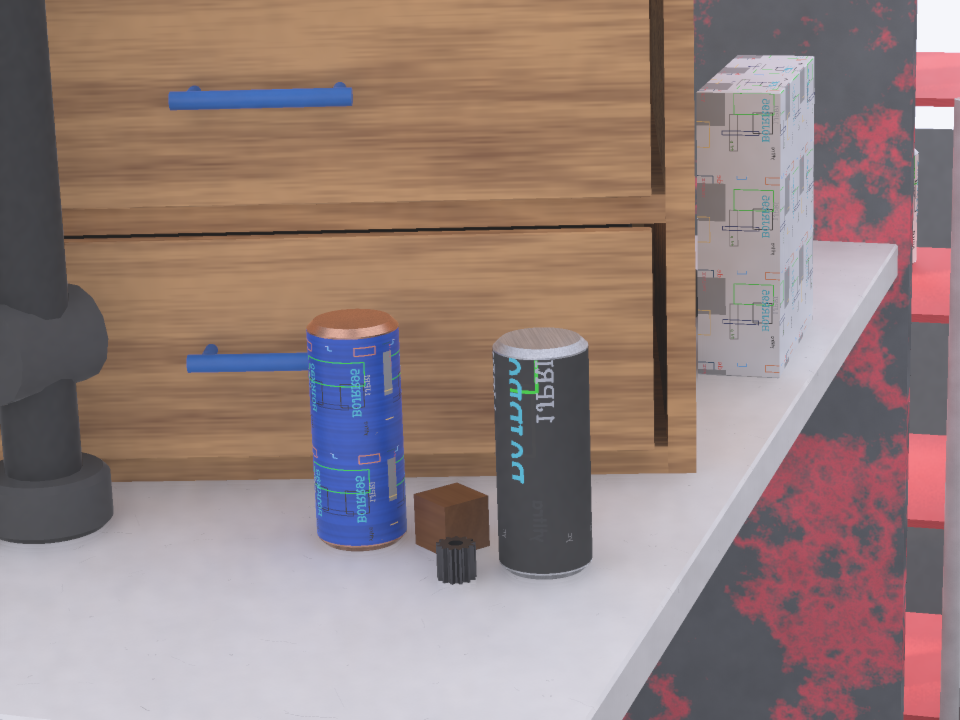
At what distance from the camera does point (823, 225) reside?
2090mm

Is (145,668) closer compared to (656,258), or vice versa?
(145,668)

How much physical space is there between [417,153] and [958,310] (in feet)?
3.94

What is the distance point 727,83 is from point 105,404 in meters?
0.50

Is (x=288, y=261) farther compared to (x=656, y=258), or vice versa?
(x=656, y=258)

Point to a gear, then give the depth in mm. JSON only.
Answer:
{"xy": [456, 560], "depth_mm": 1334}

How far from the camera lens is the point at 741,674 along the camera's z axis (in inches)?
87.88

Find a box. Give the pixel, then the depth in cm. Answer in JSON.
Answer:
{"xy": [755, 214], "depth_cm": 166.9}

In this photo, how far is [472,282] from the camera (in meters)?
1.47

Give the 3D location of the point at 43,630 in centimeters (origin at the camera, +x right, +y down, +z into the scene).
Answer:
(-23.5, 14.6, 129.1)

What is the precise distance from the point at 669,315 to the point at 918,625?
153.6cm

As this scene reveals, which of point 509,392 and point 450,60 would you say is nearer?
point 509,392

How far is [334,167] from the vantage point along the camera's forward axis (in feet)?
4.76

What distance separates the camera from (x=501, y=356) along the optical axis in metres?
1.31

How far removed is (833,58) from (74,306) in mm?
862

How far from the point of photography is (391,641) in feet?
4.14

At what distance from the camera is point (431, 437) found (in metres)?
1.50

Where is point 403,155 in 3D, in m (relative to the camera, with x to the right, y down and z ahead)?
(-0.046, -0.124, 1.446)

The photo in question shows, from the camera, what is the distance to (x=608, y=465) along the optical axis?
150.8 centimetres
